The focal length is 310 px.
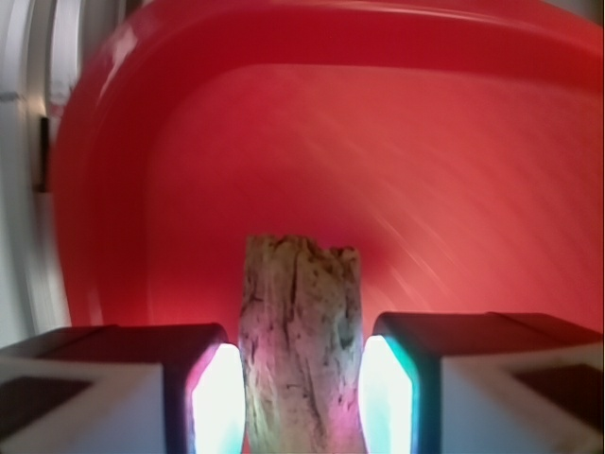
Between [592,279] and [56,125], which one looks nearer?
[56,125]

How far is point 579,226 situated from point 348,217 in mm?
101

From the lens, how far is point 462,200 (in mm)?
118

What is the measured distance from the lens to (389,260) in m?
0.119

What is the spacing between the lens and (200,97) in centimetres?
10.8

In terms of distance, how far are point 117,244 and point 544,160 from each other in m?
0.167

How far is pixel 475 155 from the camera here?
0.379 ft

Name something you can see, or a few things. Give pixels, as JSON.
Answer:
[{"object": "wood chip", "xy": [301, 340]}]

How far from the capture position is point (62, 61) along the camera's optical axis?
94mm

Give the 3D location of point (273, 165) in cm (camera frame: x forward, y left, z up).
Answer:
(11.3, 0.5, 2.4)

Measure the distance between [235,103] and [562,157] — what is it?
0.431 feet

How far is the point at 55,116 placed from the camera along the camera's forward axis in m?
0.096

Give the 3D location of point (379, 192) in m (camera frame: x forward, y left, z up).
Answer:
(0.116, -0.034, 0.015)

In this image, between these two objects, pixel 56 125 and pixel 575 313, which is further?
pixel 575 313

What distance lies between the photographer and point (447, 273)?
121 millimetres

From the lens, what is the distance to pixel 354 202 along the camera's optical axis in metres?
0.116

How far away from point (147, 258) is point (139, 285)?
0.033 feet
